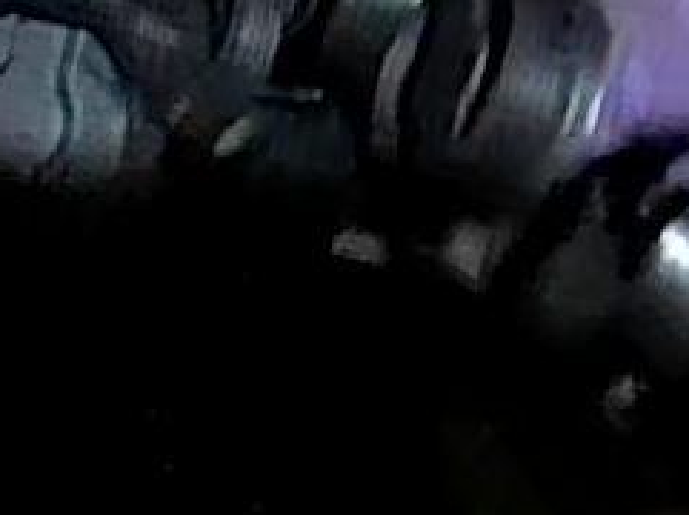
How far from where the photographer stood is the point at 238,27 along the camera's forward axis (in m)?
0.522

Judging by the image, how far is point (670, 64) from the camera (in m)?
0.470

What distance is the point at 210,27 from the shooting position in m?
0.521

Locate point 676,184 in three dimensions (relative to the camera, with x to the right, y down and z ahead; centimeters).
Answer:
(10.9, -2.4, 54.3)

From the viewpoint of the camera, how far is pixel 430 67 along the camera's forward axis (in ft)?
1.683

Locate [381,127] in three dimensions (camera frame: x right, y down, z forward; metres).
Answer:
(0.011, -0.041, 0.506)

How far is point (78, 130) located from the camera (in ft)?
1.600

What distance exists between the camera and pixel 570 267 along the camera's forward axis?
1.741ft

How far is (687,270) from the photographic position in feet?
1.684

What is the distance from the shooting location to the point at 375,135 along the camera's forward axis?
507 millimetres

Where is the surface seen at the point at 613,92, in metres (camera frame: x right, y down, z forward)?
(0.077, -0.047, 0.472)

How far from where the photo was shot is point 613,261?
53.5 cm
